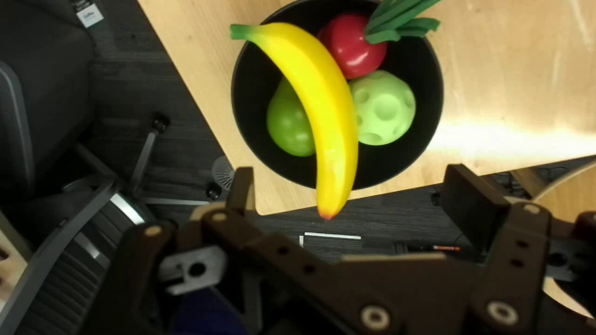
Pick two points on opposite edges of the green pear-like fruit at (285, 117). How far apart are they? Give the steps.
True span ≈ 6.1 cm
Edge pixels: (276, 90), (298, 156)
Span in the image = √((298 - 276)² + (156 - 90)²) = 70 px
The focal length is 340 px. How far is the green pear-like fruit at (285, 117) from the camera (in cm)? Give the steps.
Depth = focal length × true span / span in the image = 340 × 6.1 / 70 = 29.6 cm
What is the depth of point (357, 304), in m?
0.070
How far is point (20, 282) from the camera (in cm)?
84.1
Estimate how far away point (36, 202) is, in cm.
113.0
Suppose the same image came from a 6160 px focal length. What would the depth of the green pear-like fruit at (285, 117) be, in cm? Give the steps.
Depth = focal length × true span / span in the image = 6160 × 6.1 / 70 = 536.8 cm
